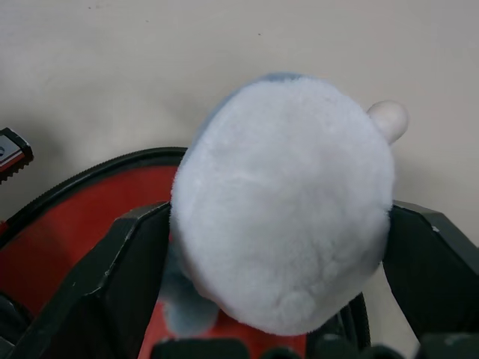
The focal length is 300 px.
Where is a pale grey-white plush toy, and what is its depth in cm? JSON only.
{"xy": [288, 202], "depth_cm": 7.8}
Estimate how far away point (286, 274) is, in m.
0.078
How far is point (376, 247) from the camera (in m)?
0.085
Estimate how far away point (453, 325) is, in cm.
6.3
